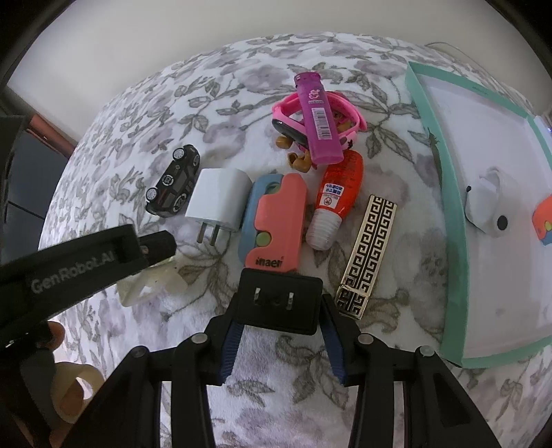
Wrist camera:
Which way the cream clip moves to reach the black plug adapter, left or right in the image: right.
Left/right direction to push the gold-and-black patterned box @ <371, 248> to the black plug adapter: left.
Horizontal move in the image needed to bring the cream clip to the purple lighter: right.
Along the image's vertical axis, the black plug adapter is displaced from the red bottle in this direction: down.
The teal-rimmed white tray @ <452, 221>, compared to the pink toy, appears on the right side in the image.
